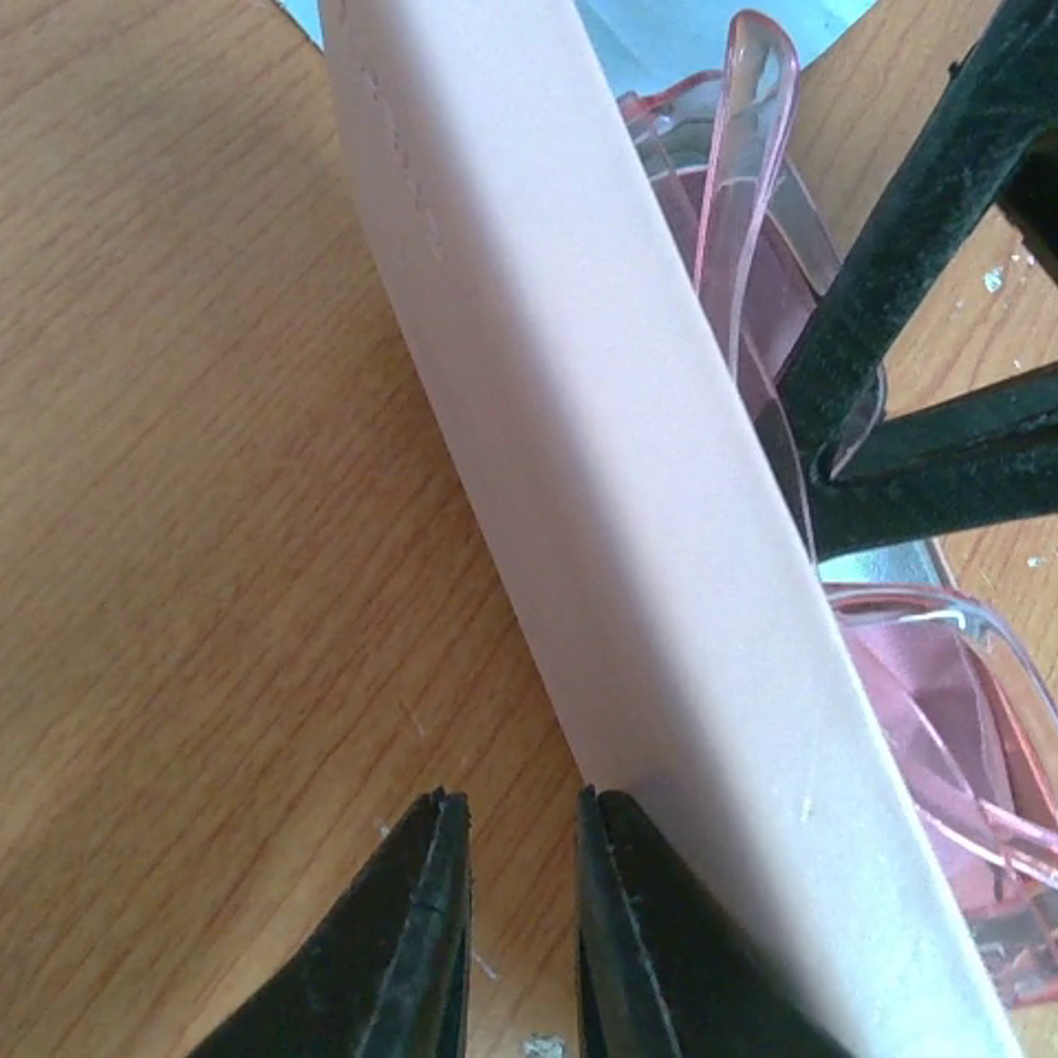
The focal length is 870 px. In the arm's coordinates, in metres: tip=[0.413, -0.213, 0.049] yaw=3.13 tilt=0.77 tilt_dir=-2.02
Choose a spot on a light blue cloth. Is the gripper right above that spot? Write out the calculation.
Light blue cloth: pixel (653, 42)
Going straight down, the gripper lands at: (428, 822)
Gap right in the image ≈ 0.043 m
Gap up in the image ≈ 0.153 m
Image right, in the arm's axes = (cos(yaw), sin(yaw)) = (cos(3.13), sin(3.13)) = (-1.000, 0.012)
Image up, in the arm's axes = (-sin(yaw), cos(yaw)) = (-0.012, -1.000)
Move = gap right * image right + gap up * image up = 0.043 * (-1.000, 0.012) + 0.153 * (-0.012, -1.000) = (-0.045, -0.152) m
Goal = tip + move = (0.413, -0.213) + (-0.045, -0.152) = (0.368, -0.365) m
Distance to move = sqrt((-0.045)^2 + (-0.152)^2) = 0.159 m
Lined up (within 0.02 m)? 0.159 >= 0.02, so no
